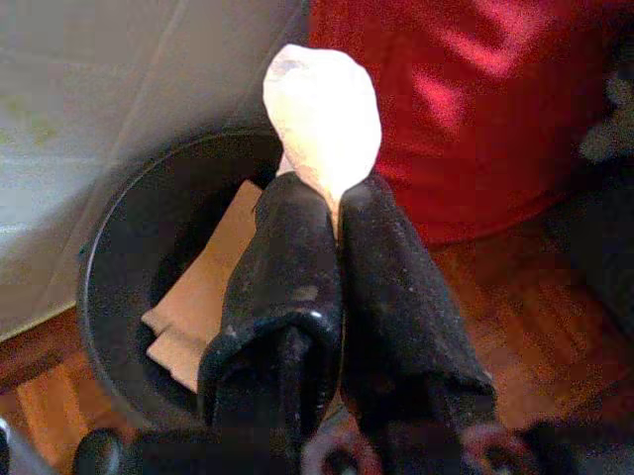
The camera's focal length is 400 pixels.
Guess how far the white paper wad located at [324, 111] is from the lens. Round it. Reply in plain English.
In this image, the depth of the white paper wad located at [324, 111] is roughly 8 cm.
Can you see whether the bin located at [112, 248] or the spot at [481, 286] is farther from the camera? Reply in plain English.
Between the bin located at [112, 248] and the spot at [481, 286], the object deeper in the scene is the spot at [481, 286].
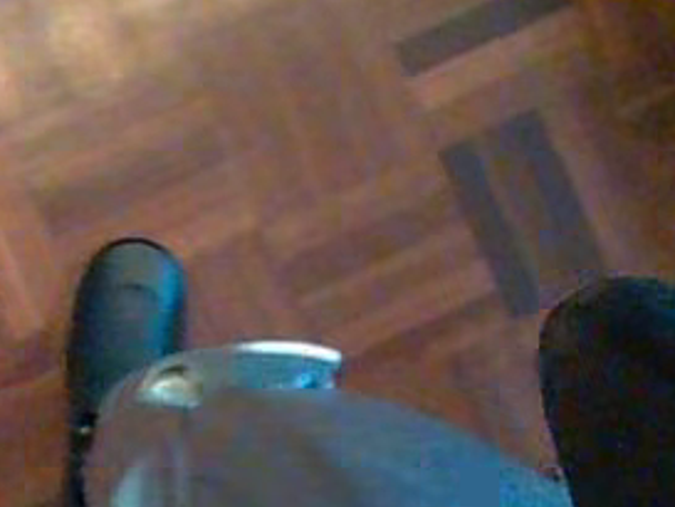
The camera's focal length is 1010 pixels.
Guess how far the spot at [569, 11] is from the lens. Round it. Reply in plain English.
In this image, the depth of the spot at [569, 11] is roughly 68 cm.
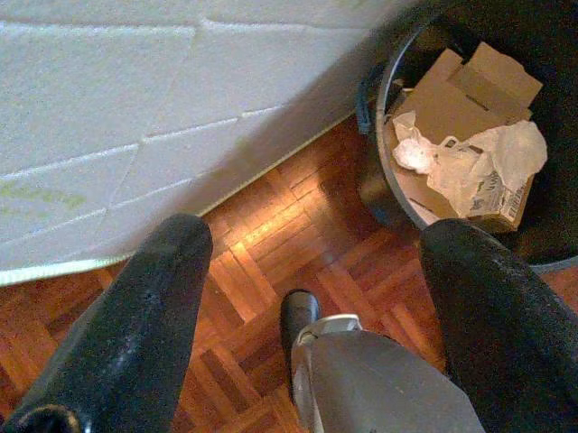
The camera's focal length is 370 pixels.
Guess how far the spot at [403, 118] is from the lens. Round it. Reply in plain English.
In this image, the depth of the spot at [403, 118] is roughly 49 cm.
